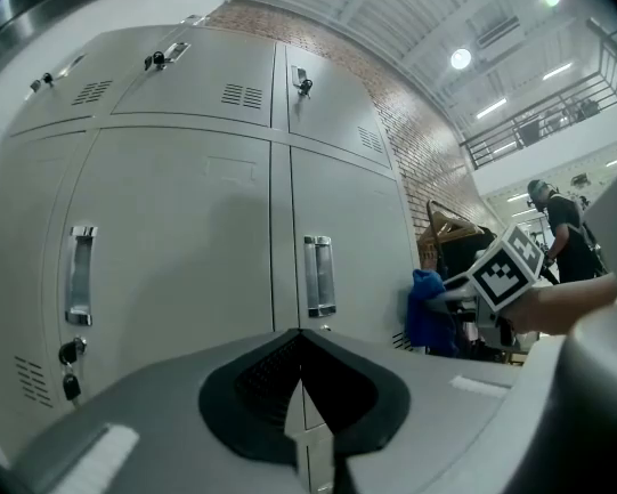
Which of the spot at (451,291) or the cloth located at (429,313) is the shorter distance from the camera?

The closer one is the spot at (451,291).

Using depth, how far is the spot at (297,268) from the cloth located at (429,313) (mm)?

Estimated: 246 millimeters.

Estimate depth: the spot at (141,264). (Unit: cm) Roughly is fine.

That's 13 centimeters.

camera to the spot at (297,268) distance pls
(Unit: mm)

Approximately 211 millimeters.

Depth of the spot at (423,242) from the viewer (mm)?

That's 1193 millimeters.

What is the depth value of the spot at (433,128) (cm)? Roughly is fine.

256 centimeters.

